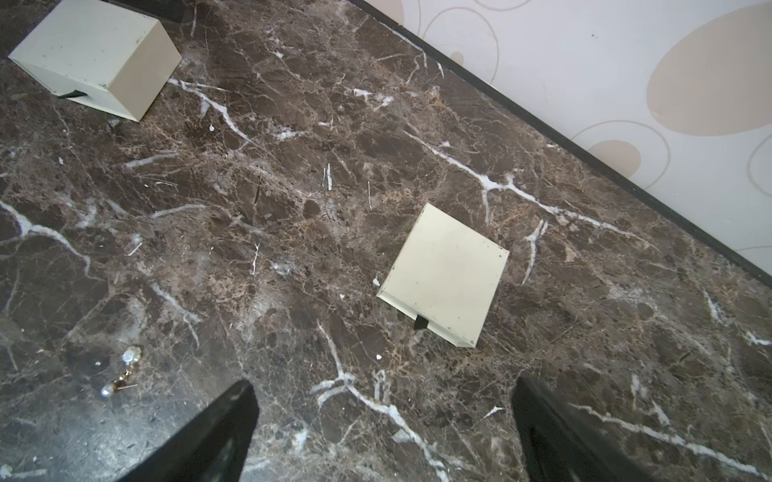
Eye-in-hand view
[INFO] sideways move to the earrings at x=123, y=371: Left: 190 millimeters.
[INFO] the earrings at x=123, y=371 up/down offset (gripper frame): Down: 79 millimeters.
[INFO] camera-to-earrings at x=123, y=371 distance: 195 millimeters.
